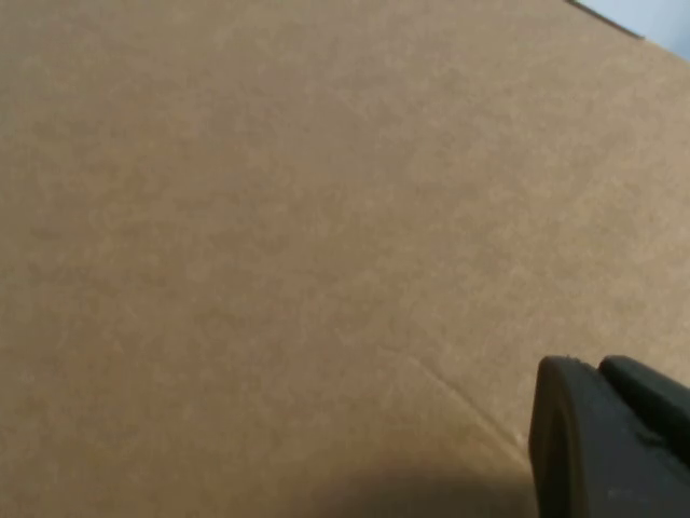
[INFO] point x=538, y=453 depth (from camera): 11.5 centimetres
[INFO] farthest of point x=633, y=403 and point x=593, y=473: Point x=633, y=403
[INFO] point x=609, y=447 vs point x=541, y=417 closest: Point x=609, y=447
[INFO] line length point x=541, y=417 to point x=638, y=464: 3.2 centimetres
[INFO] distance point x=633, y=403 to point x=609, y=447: 1.7 centimetres
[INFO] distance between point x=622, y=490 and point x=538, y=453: 4.0 centimetres
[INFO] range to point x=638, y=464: 8.1 centimetres
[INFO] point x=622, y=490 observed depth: 7.5 centimetres
